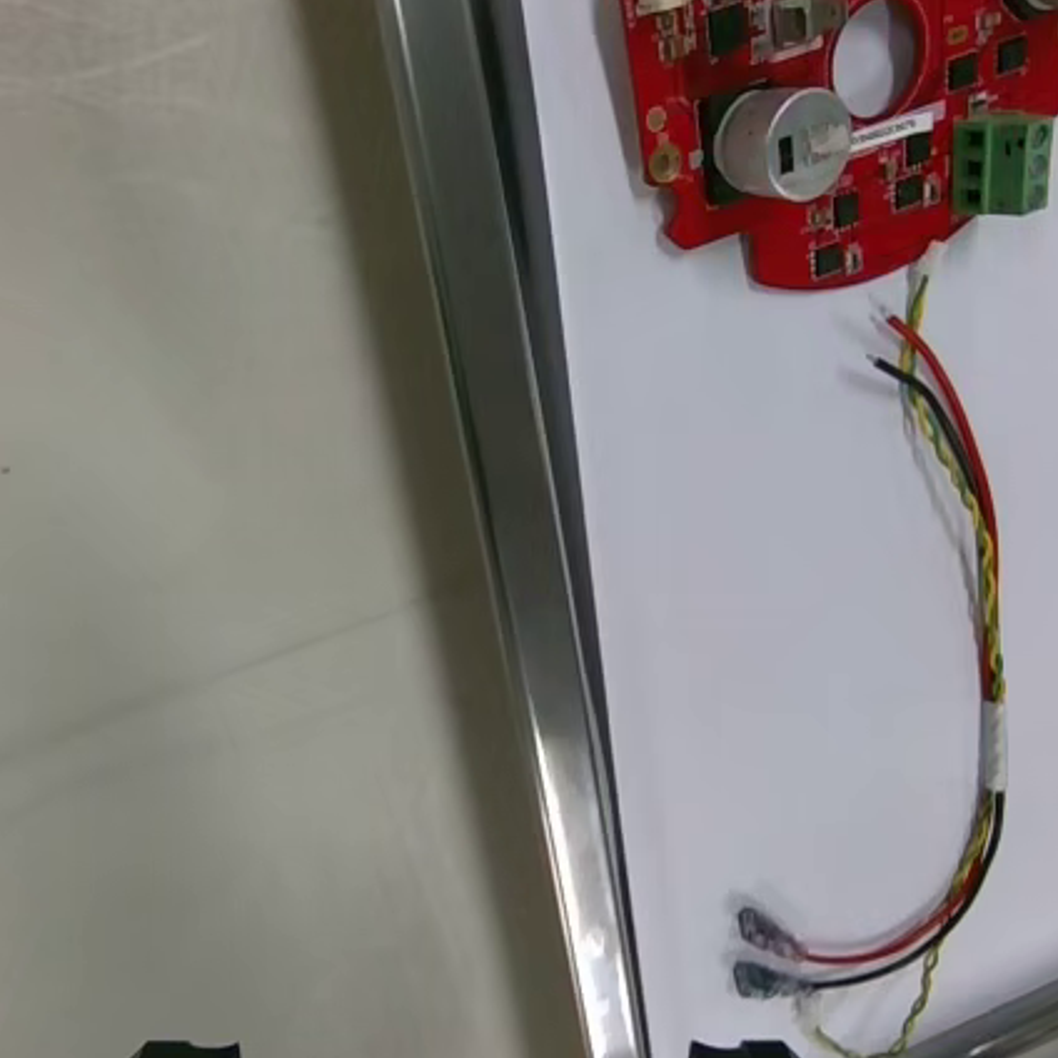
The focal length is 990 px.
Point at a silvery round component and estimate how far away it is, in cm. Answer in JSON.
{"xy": [799, 148], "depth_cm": 15.4}
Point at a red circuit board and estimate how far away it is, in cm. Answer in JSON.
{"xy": [677, 81], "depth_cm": 15.9}
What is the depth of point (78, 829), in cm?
16.8
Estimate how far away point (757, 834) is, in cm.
22.4
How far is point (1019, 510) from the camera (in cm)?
22.0
